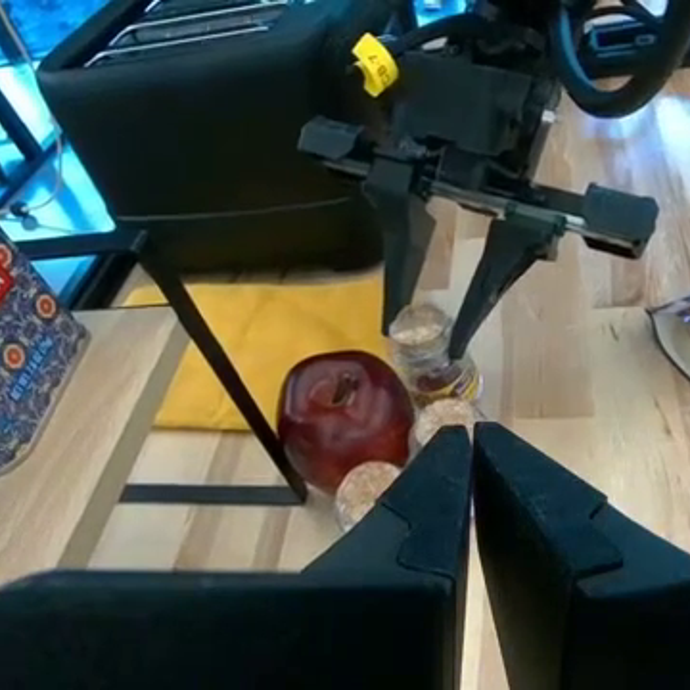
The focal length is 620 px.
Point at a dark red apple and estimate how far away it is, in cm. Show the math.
Pixel: (344, 405)
Opposite edges: (282, 441), (406, 391)
Span in the image = √((406 − 282)² + (441 − 391)²) = 134 px
Actual span ≈ 6.3 cm
Distance = focal length × actual span / span in the image = 620 × 6.3 / 134 = 29.1 cm
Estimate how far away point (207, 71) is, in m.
0.37
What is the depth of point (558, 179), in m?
0.49
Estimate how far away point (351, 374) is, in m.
0.29
